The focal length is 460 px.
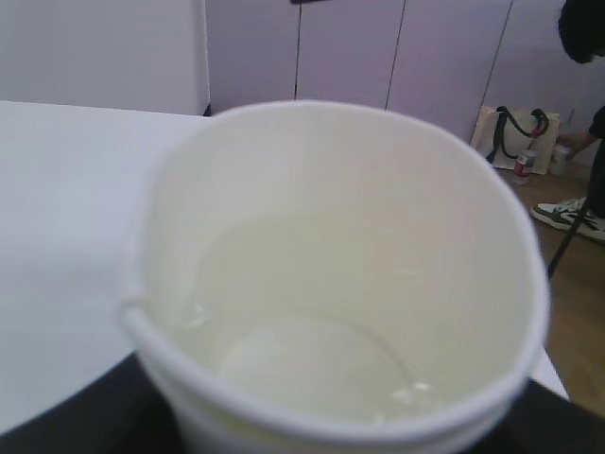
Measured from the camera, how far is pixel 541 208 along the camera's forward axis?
162.7cm

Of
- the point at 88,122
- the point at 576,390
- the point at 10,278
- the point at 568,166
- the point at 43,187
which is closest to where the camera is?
the point at 10,278

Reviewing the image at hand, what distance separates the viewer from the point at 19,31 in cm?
64.0

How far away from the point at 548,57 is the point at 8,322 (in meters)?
1.82

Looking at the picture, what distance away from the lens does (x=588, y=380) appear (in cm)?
106.0

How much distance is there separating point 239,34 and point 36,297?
1.46 m

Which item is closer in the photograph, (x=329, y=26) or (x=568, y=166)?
(x=329, y=26)

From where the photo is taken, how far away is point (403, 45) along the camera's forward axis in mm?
1581

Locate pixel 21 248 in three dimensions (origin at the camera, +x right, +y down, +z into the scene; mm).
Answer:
(-175, 23, 292)

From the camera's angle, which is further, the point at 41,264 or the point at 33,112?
the point at 33,112

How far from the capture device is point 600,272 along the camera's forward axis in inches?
54.72

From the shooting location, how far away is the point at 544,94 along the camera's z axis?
1710 mm

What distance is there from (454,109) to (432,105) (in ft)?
0.28

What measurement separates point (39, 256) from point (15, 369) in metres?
0.09

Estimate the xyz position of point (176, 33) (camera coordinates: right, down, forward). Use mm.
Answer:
(-339, -477, 1256)

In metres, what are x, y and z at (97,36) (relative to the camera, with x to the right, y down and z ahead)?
(-0.370, -0.317, 0.849)

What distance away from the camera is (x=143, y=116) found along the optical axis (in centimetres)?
47.0

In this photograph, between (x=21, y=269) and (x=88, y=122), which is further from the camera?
(x=88, y=122)

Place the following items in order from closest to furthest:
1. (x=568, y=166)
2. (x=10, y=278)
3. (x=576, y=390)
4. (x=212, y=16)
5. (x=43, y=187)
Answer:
(x=10, y=278), (x=43, y=187), (x=576, y=390), (x=212, y=16), (x=568, y=166)

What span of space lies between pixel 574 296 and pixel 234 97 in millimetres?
1255

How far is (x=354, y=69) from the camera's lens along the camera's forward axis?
1.62 metres

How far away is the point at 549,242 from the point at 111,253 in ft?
5.04

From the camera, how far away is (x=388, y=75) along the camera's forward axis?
1.64 m
